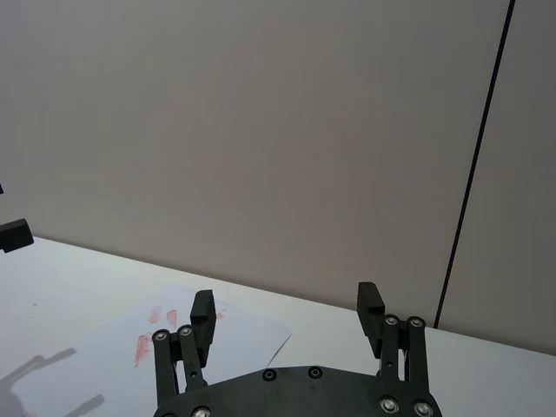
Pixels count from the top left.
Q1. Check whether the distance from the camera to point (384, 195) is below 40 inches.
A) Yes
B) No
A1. A

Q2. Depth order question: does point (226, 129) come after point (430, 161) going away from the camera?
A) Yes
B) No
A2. A

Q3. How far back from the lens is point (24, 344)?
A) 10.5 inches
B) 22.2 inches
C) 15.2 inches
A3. C

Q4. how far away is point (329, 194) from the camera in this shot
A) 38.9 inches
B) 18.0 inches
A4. B

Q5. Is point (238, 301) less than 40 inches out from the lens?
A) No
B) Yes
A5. B

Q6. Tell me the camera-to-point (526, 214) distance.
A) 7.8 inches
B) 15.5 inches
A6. B

